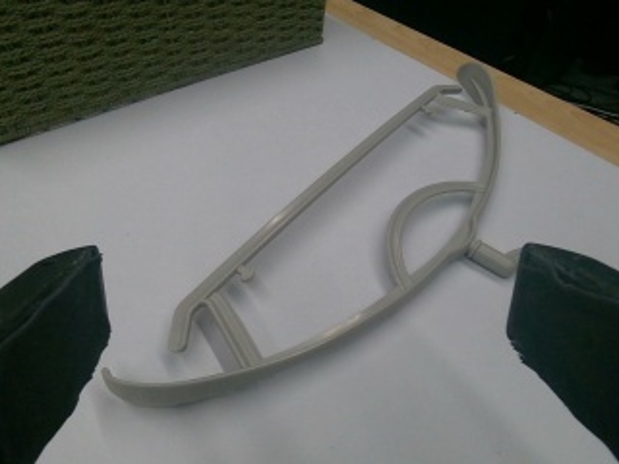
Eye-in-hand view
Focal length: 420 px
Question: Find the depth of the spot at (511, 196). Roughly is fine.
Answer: 33 cm

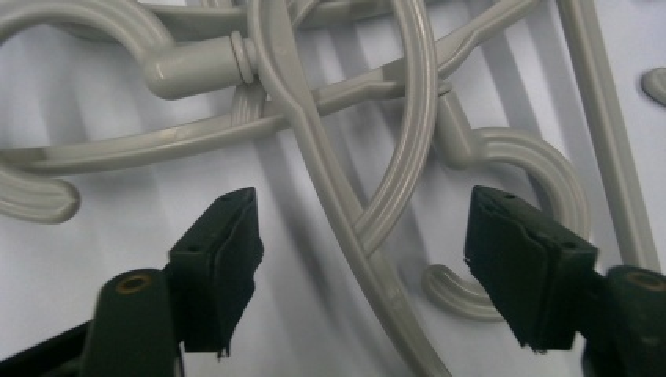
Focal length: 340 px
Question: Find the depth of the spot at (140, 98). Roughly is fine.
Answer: 12 cm

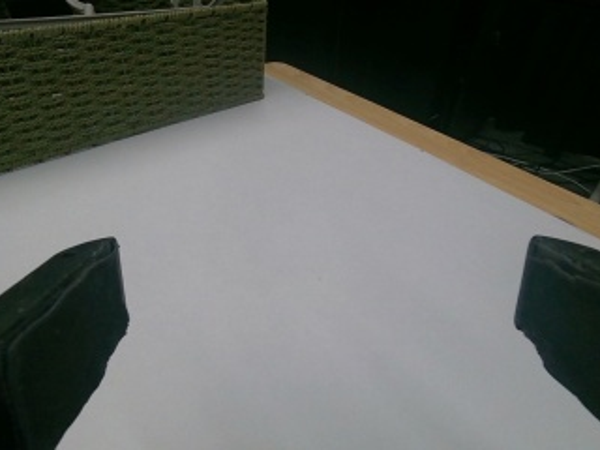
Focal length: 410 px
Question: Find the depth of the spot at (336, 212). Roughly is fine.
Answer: 37 cm

